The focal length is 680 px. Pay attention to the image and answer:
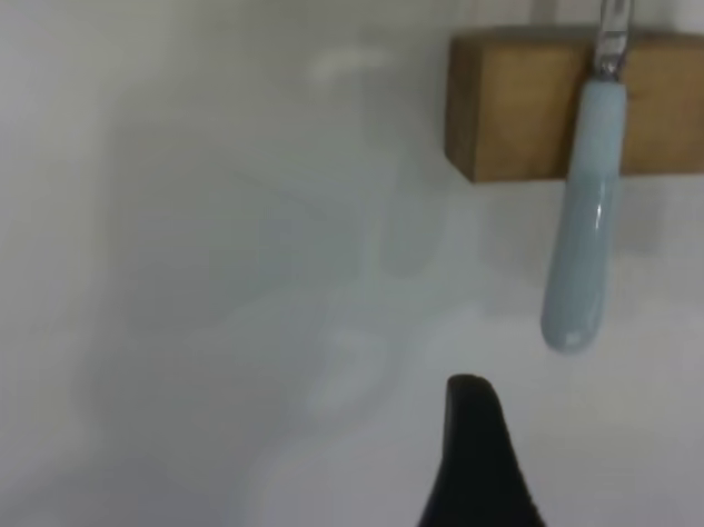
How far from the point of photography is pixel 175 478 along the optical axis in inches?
8.86

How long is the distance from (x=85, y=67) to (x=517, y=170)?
0.372ft

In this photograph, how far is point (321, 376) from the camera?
8.55 inches

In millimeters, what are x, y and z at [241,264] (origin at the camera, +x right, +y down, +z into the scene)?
(-33, 0, 201)

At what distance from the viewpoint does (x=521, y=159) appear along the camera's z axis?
167 millimetres

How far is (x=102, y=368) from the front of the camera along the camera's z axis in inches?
8.22

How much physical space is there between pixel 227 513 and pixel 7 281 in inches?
4.07

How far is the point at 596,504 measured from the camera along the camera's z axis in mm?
246

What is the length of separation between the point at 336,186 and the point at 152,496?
0.396 ft

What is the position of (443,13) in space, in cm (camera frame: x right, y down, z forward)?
(2.4, -6.6, 18.3)

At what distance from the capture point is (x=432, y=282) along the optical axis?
0.21m

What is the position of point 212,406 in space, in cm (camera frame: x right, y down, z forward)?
(-4.4, 4.5, 21.7)

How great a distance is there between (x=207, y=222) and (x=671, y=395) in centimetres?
16.4

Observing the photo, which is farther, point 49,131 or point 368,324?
point 368,324

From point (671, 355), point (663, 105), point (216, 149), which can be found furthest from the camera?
point (671, 355)

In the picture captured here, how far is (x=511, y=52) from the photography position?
0.16 meters

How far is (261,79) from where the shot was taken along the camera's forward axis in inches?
7.24

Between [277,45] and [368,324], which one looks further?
[368,324]

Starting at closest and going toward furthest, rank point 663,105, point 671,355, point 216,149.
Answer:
point 663,105, point 216,149, point 671,355

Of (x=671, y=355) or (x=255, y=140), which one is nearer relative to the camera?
(x=255, y=140)

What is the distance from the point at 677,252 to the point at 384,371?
0.10 m

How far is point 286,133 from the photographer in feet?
0.62

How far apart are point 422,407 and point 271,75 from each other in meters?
0.11
